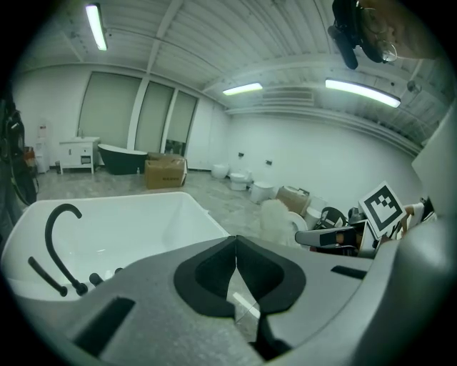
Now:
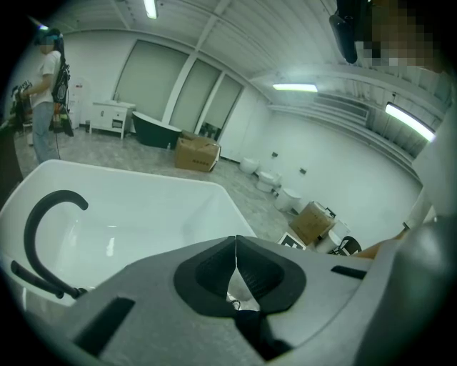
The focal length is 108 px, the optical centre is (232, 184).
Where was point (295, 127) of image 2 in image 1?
[253, 125]
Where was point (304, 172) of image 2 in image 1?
[270, 163]
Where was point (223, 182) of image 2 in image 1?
[197, 192]
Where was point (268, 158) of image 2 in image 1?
[235, 159]
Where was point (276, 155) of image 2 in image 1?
[242, 154]
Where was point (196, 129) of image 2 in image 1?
[161, 148]
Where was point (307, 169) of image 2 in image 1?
[272, 159]
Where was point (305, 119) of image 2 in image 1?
[260, 115]
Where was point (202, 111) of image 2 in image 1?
[163, 130]
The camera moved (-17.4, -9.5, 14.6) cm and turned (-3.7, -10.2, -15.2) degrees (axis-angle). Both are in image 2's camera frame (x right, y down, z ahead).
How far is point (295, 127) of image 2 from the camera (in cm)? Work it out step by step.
In image 1: (253, 125)
Lens distortion: too large to triangulate
Depth by eye ≈ 291.7 cm
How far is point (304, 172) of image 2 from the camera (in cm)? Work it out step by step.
In image 1: (270, 163)
Lens distortion: too large to triangulate
Depth by eye ≈ 266.2 cm
